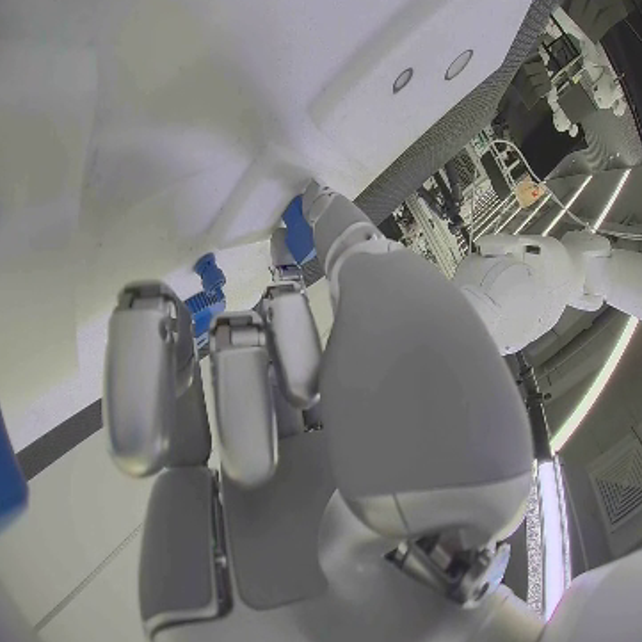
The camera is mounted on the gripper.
Quick one: depth of the spot at pixel (267, 77)?
From where the picture was taken, the spot at pixel (267, 77) is about 5.6 centimeters away.
What is the distance between the camera and the spot at pixel (358, 43)?
The depth of the spot at pixel (358, 43) is 6.1 centimeters.
Which is nearer in depth, the spot at pixel (230, 239) or the spot at pixel (207, 310)?
In the comparison between the spot at pixel (230, 239) and the spot at pixel (207, 310), the closer to the camera is the spot at pixel (230, 239).
How far is the spot at pixel (267, 77) away from the spot at pixel (230, 239)?
The real-world distance between the spot at pixel (267, 77) and the spot at pixel (230, 239) is approximately 8.5 centimeters.
How much more remote from the camera is the spot at pixel (390, 91) than the spot at pixel (264, 104)?
How much farther the spot at pixel (390, 91) is than the spot at pixel (264, 104) from the camera: 3.0 centimeters.
